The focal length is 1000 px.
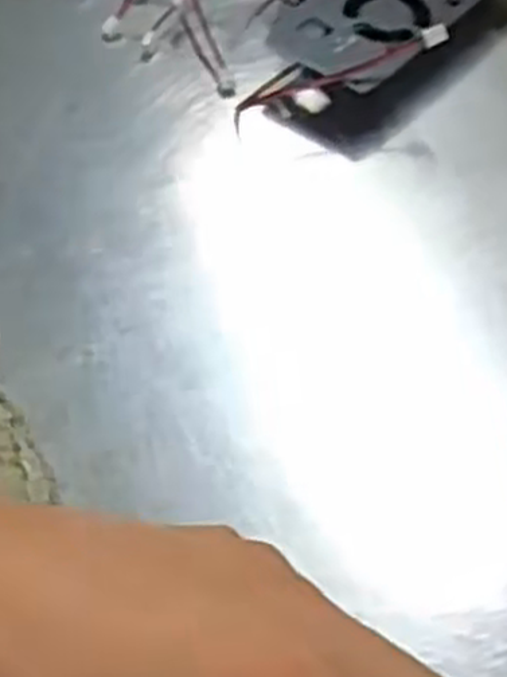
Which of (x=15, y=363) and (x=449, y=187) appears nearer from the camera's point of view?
(x=15, y=363)

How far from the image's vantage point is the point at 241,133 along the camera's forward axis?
0.424 meters

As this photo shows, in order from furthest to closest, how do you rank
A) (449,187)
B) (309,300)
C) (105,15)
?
(105,15) > (449,187) > (309,300)

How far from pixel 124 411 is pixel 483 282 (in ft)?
0.471

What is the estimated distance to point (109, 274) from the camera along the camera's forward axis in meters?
0.376

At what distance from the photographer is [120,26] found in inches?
17.95

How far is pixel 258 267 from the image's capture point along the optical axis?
376 mm

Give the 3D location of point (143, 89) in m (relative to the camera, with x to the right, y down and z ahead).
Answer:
(-0.049, -0.110, 0.438)

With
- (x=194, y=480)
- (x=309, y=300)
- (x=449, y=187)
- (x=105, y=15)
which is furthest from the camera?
(x=105, y=15)

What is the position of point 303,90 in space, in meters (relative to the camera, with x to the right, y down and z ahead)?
(0.021, -0.105, 0.423)

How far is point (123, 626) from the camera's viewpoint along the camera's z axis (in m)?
0.219

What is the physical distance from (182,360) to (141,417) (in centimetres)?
2.5

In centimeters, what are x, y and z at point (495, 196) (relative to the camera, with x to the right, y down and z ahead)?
(9.6, -5.6, 40.3)

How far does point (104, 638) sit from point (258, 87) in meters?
0.278

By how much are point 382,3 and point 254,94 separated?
0.232 feet

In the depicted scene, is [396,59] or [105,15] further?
[105,15]

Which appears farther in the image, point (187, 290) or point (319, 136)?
point (319, 136)

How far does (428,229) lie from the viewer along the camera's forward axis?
0.396 meters

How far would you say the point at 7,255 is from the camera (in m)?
0.384

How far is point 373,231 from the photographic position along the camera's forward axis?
39.4 centimetres

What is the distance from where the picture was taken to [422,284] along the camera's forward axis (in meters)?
0.379

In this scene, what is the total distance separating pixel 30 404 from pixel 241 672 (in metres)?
0.158

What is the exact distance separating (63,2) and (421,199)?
0.206 metres
